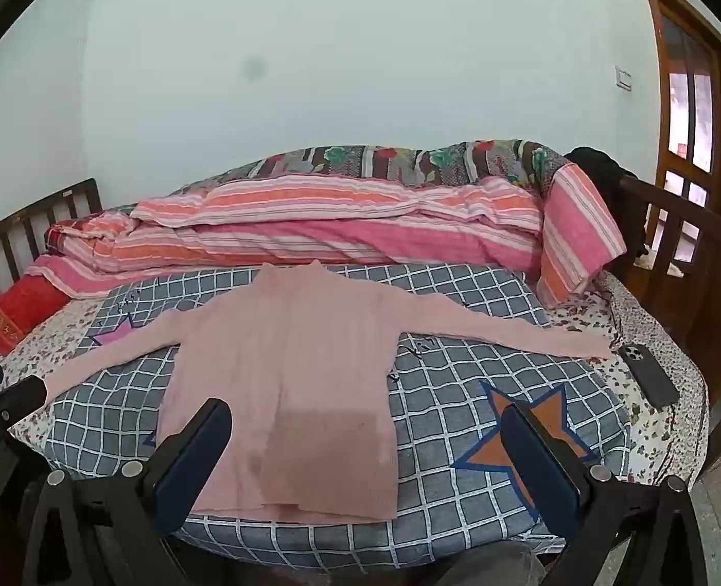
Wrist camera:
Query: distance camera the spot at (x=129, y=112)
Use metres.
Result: 0.874 metres
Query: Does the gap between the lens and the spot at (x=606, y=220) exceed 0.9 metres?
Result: no
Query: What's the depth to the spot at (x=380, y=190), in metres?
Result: 0.736 metres
